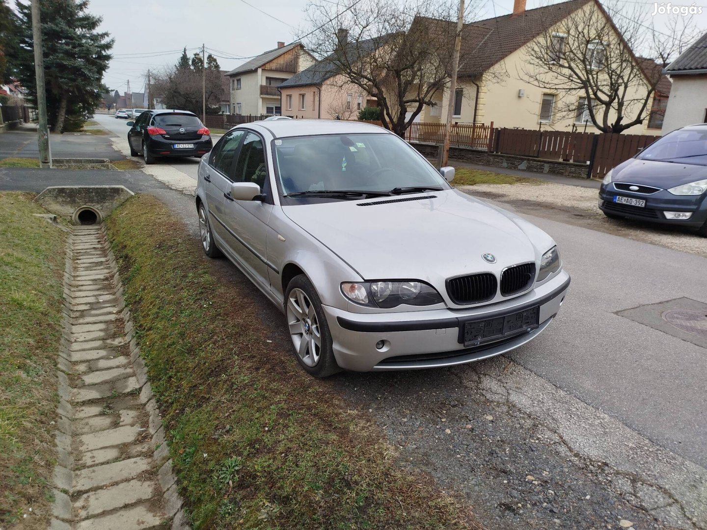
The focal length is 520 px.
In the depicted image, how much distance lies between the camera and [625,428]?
3.10 metres

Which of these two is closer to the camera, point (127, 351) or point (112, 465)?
point (112, 465)

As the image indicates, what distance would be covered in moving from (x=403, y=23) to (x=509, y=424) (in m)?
20.2

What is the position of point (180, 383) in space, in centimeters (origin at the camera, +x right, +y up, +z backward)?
(-140, -96, -423)

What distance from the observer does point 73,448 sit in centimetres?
379

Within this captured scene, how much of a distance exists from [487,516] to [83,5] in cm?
4315

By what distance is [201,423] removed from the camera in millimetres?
3562

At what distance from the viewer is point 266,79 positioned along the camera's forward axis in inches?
2509

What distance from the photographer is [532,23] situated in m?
29.7

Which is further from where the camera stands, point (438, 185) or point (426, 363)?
point (438, 185)

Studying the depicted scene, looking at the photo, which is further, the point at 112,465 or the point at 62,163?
the point at 62,163

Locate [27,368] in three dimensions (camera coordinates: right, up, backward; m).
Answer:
(-2.68, -0.85, -4.29)

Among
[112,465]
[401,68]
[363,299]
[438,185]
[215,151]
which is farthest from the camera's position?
[401,68]

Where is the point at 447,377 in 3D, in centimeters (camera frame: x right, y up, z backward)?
(66, -79, -368)

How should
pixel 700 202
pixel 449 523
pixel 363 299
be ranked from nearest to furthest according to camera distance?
1. pixel 449 523
2. pixel 363 299
3. pixel 700 202

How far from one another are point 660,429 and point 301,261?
242 cm

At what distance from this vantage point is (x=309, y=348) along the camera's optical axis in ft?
12.0

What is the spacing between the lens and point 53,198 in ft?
33.6

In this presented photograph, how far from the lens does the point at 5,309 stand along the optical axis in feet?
16.6

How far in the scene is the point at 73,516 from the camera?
123 inches

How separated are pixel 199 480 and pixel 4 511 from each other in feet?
3.26

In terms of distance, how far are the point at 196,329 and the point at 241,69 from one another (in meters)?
69.5

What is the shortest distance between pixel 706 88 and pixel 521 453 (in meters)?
20.0
